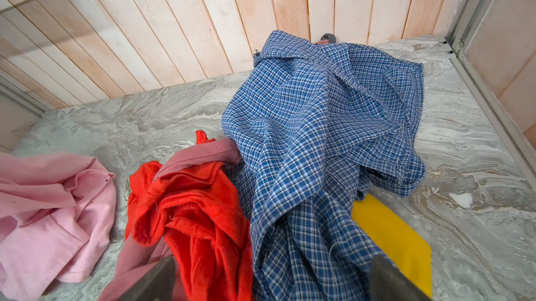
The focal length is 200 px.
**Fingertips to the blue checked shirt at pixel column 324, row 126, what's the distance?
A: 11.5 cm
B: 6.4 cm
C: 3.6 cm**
A

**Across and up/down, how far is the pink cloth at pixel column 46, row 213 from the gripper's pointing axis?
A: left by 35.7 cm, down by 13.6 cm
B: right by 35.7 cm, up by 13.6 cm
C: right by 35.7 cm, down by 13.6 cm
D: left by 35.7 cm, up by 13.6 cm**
A

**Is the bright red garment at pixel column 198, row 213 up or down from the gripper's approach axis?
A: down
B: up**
A

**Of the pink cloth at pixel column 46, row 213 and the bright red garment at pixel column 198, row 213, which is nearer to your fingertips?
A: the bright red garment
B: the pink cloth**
A

